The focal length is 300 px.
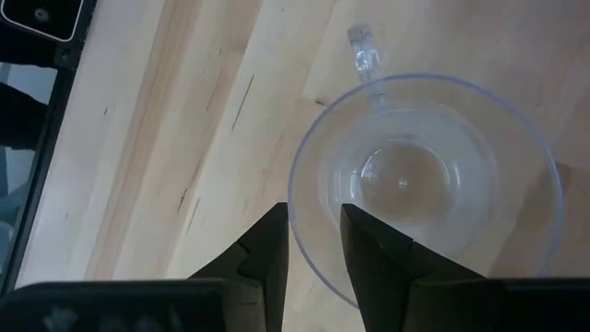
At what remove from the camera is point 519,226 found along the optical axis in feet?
0.488

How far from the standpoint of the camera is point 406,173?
0.547 feet

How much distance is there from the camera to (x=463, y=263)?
0.157 metres

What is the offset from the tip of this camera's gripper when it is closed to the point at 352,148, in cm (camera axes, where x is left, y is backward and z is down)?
(-2.4, -6.8, -2.9)

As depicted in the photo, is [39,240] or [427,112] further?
[39,240]

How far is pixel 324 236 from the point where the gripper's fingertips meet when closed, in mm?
79

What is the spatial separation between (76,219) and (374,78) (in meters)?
0.253

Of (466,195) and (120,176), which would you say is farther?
(120,176)

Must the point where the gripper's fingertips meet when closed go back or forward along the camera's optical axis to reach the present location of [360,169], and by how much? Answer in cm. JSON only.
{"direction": "forward", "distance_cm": 6.6}

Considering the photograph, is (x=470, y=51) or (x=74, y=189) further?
(x=74, y=189)

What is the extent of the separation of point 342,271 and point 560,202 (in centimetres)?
11.5

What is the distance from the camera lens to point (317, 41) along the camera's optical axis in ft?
0.592

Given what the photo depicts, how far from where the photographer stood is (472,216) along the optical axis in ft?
0.512

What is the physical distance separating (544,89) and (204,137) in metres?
0.194

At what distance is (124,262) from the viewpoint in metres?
0.228

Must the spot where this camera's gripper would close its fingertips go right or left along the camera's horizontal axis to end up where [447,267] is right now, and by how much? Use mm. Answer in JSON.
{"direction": "right", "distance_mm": 23}

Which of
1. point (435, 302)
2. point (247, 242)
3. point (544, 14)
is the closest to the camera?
point (435, 302)

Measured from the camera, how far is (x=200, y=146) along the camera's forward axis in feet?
0.678

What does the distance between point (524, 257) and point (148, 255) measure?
0.769 feet

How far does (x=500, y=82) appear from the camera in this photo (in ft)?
0.495

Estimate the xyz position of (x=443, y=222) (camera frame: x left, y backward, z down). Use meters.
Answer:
(-0.081, -0.161, 0.030)

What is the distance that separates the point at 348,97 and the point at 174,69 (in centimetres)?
12.5

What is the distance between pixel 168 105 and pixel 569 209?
0.792ft

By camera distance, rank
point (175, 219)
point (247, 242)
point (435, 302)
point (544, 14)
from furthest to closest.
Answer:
point (175, 219)
point (544, 14)
point (247, 242)
point (435, 302)

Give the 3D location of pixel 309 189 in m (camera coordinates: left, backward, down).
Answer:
(-0.009, -0.186, 0.015)

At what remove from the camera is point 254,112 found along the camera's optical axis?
0.635 feet

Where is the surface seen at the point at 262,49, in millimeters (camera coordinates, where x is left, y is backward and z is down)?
(20, -192, -74)
